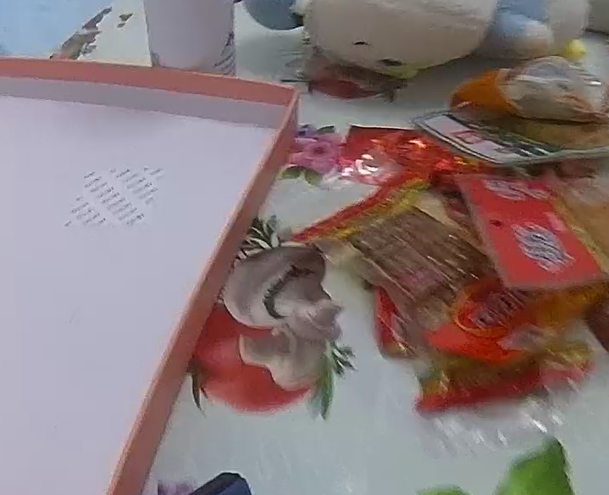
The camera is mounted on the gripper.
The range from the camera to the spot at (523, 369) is 27.7cm.
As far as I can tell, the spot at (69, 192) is 35.8cm from the camera.
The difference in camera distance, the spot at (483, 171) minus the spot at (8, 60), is -8.6cm.
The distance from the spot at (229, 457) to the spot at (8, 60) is 34.7cm.
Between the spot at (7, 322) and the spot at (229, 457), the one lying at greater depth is the spot at (7, 322).
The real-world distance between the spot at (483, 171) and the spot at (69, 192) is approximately 23.9cm.
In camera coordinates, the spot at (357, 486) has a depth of 24.0cm.
